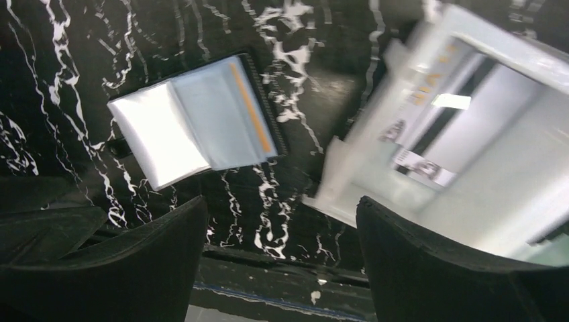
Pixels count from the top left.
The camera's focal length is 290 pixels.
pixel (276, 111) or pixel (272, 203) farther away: pixel (272, 203)
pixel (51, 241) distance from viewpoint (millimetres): 183
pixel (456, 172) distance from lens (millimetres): 249
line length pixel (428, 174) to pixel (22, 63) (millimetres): 407
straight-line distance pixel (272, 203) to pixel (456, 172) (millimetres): 180
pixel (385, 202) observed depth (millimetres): 282
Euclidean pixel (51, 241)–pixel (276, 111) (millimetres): 188
